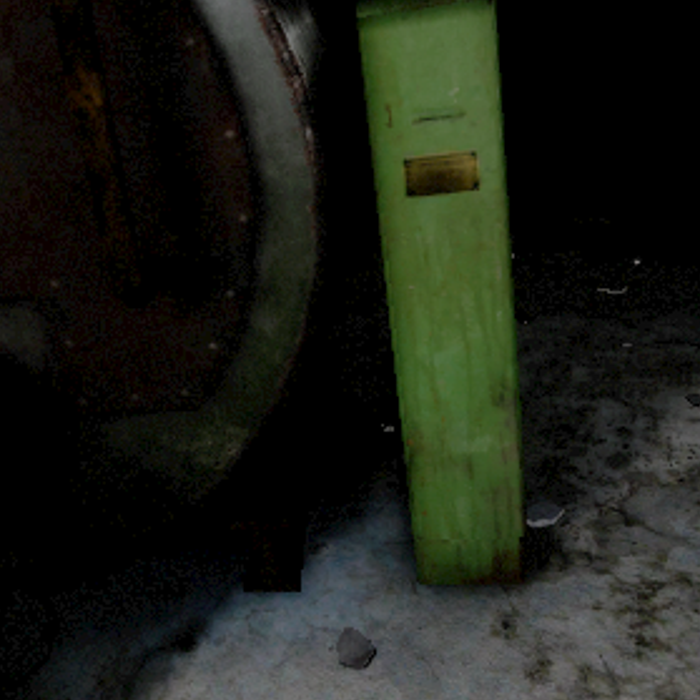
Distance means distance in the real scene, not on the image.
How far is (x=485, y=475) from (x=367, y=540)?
0.82 metres

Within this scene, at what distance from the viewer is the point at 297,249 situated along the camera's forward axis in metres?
3.09

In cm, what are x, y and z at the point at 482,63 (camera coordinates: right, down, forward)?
(46, -102, 278)

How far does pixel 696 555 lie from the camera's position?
387 centimetres

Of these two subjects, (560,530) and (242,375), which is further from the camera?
(560,530)

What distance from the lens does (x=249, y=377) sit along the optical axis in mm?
3345

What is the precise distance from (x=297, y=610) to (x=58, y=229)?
195cm

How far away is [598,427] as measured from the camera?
478 centimetres

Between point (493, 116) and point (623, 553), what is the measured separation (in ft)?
6.87

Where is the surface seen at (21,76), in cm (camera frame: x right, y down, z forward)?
(-123, -102, 274)

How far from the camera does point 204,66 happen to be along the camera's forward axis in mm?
2723

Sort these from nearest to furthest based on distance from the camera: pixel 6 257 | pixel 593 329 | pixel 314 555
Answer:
pixel 6 257 → pixel 314 555 → pixel 593 329

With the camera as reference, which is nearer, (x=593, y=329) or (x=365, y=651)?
(x=365, y=651)

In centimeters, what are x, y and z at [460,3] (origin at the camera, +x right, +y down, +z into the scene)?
(38, -120, 269)

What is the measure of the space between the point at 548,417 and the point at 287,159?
2613 millimetres

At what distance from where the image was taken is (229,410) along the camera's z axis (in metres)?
3.42

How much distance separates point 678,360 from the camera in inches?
211

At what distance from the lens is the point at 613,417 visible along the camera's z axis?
4856 mm

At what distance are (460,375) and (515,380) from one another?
213 mm

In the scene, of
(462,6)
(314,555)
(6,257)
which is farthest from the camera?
(314,555)

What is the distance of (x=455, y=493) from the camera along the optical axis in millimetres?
3594

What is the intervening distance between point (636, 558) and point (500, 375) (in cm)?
114
